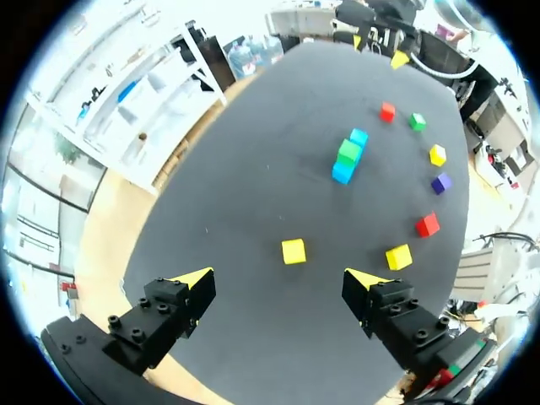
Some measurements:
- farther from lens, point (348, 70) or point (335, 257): point (348, 70)
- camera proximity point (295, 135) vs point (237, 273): point (237, 273)
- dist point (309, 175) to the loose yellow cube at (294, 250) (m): 0.142
